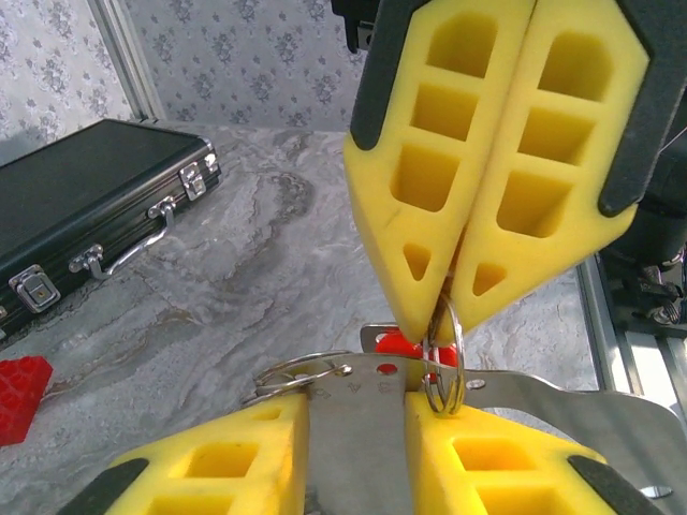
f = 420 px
closer one? pixel (150, 155) / pixel (234, 309) pixel (234, 309)
Tell me the distance from the viewpoint to pixel (38, 236). (in cm) 37.3
i need the depth for pixel (580, 127)
(in cm) 7.0
What's the depth to pixel (45, 130), in cm? 63.4
How far does the camera sit from pixel (309, 325), in cm? 36.6
What is the depth value of pixel (236, 32), in cm? 68.6
Based on this photo, what's the distance between pixel (45, 130) and pixel (150, 155), in cm? 29.1
How far from pixel (234, 309) is pixel (580, 127), in cm? 35.4
